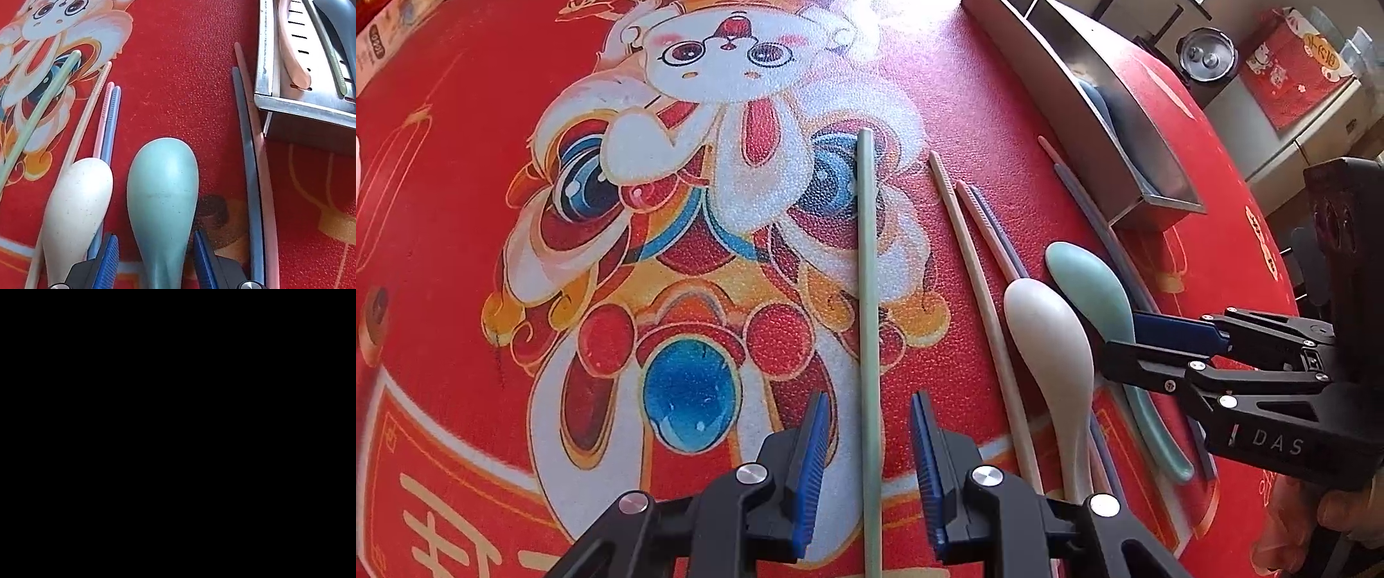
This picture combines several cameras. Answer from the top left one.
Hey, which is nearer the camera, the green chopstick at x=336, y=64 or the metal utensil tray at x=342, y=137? The metal utensil tray
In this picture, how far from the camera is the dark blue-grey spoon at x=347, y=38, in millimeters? 150 millimeters
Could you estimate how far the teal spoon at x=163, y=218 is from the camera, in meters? 0.113 meters
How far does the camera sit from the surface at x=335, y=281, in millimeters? 102 millimeters
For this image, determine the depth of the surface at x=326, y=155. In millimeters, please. 130 millimeters
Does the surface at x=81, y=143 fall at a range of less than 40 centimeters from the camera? Yes
